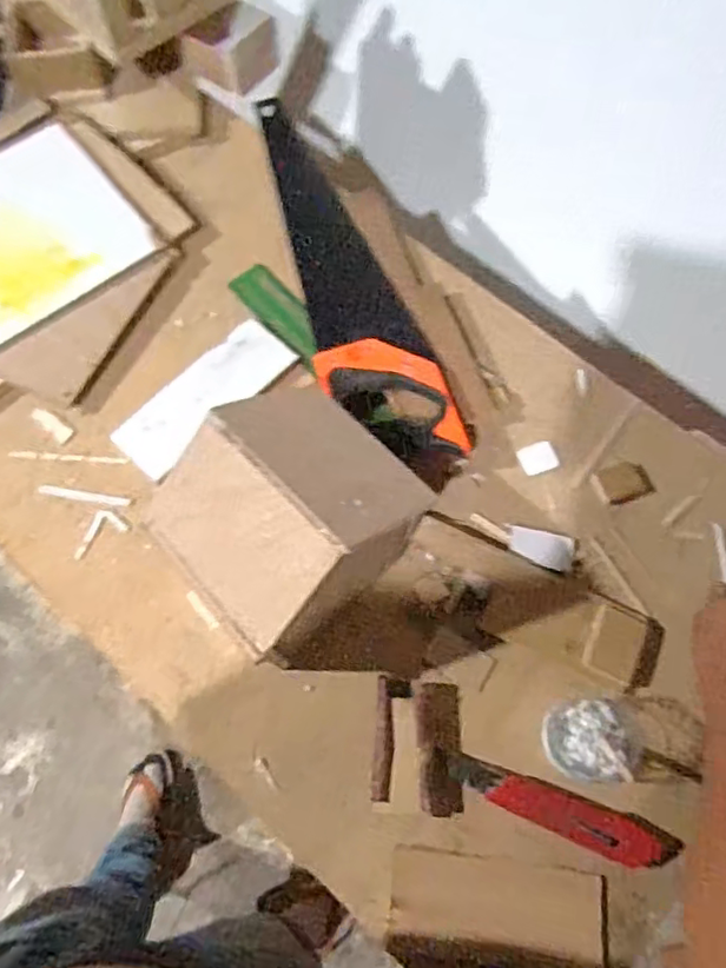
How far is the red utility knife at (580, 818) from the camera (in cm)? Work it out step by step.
Edges: (448, 772), (677, 857)
Real size across the line of sight ≈ 19.8 cm
Apparent size = sqrt((677 - 448)^2 + (857 - 772)^2) = 244 px
Focal length ≈ 710 px
Depth = focal length * real size / apparent size = 710 * 19.8 / 244 = 57.6 cm
